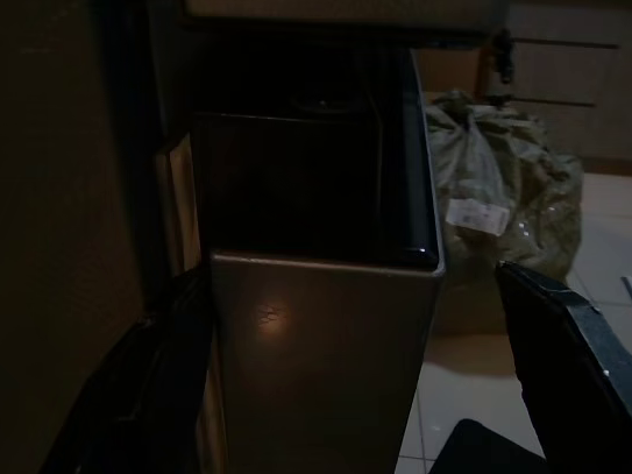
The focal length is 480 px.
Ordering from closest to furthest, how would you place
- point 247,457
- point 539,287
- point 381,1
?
1. point 381,1
2. point 539,287
3. point 247,457

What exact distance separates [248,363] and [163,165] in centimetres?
4.8

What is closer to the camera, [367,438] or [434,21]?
[434,21]

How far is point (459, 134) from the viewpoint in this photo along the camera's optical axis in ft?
3.755

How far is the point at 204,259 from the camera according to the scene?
10.0 centimetres

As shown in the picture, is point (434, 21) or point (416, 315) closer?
point (434, 21)

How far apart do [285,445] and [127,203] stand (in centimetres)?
7.4

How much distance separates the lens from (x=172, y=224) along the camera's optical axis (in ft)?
0.318

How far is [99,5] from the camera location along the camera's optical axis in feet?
0.253

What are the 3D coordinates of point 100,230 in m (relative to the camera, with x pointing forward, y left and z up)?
(0.099, 0.045, 0.002)

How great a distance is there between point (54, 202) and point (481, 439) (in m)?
1.076

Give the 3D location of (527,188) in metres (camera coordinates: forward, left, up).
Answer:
(1.067, -0.490, 0.113)

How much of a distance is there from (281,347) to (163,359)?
32 millimetres

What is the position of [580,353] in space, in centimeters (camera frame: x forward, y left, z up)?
(7.4, -4.2, -1.9)

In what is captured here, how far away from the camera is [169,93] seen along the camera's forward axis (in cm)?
9.2

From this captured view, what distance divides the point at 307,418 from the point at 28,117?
0.295 feet

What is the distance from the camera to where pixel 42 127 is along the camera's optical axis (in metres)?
0.087

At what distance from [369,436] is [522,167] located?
3.519 feet

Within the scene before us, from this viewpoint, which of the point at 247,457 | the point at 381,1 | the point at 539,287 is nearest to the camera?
the point at 381,1

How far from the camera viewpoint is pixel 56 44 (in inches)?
3.05

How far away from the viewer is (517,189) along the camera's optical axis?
3.472 feet

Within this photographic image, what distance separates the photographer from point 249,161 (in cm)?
10.1

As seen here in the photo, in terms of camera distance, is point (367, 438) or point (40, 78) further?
point (367, 438)
